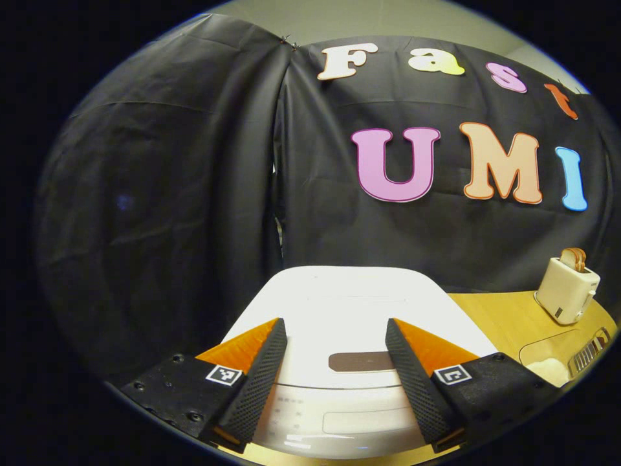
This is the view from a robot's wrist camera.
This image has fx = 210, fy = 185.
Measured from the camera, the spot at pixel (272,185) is 71.2 cm away.
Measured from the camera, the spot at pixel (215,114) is 48.6 cm away.
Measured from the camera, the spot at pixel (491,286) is 50.1 cm away.
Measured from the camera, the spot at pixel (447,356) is 7.3 cm away.
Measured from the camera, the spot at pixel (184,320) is 47.6 cm away.
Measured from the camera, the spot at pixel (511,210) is 41.8 cm away.
